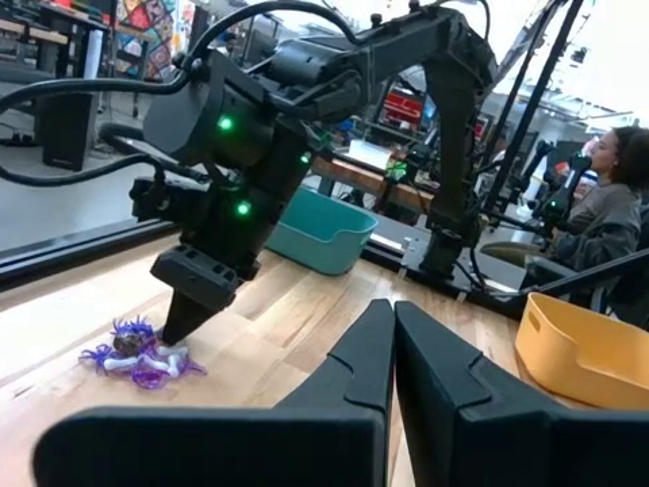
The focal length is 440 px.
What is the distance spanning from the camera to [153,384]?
1.125ft

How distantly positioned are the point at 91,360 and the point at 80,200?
2.885 m

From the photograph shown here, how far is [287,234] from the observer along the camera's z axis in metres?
0.650

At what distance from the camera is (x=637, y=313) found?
708 millimetres

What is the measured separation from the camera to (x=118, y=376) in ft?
1.124

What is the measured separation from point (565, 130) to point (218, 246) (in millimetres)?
5261

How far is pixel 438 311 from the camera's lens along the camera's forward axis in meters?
0.653

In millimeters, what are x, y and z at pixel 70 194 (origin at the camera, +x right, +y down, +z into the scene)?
(-1621, -316, 2919)

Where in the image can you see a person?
[611, 191]

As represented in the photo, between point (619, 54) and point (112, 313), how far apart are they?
5.445m

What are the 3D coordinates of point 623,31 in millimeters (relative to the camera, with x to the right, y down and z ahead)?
(3048, -2158, 4212)

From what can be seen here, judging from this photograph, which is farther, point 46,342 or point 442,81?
point 442,81

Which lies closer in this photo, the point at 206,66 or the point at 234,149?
the point at 206,66

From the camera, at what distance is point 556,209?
1.793 metres

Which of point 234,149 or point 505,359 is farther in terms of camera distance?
point 505,359

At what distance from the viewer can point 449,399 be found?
0.196 feet

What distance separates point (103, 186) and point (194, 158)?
10.911 ft

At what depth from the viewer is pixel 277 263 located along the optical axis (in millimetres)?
640
